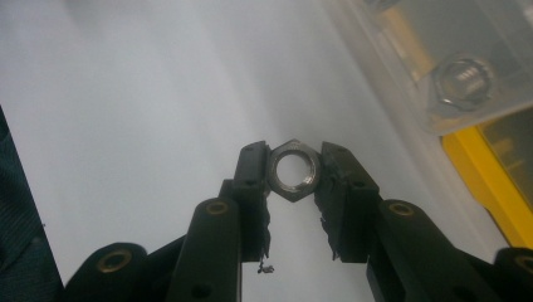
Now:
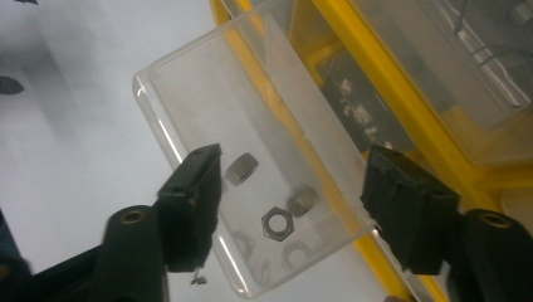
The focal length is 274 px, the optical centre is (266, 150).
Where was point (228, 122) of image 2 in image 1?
[300, 19]
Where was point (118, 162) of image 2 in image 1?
[152, 62]
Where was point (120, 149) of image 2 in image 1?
[155, 45]
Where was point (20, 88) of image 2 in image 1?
out of view
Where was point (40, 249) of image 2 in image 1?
[46, 163]
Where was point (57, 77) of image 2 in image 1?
out of view
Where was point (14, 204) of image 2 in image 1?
[18, 104]
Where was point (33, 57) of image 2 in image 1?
out of view
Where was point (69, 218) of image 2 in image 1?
[84, 127]
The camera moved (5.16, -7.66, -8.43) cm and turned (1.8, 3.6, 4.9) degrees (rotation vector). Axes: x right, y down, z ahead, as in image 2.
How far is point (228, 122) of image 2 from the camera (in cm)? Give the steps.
In image 1: (300, 19)
Lens distortion: small
With the camera's turn undone = (300, 19) rotated by (-1.8, -3.6, -4.9) degrees = (272, 28)
Disparity in y = 28 - 122 = -94 px
Pixels from centre = 28 - 150 = -122 px
Depth = (focal length * move down - pixels from centre * move ahead) / disparity = (274 * (-7.66) - (-122) * (-8.43)) / (-94) = (-2098.84 - 1028.46) / (-94) = -3127.3 / (-94) = 33.3 cm
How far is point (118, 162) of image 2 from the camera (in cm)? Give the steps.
In image 1: (152, 62)
Lens distortion: small
With the camera's turn undone = (152, 62) rotated by (-1.8, -3.6, -4.9) degrees = (125, 80)
Disparity in y = 80 - 162 = -82 px
Pixels from centre = 80 - 150 = -70 px
Depth = (focal length * move down - pixels from centre * move ahead) / disparity = (274 * (-7.66) - (-70) * (-8.43)) / (-82) = (-2098.84 - 590.1) / (-82) = -2688.94 / (-82) = 32.8 cm
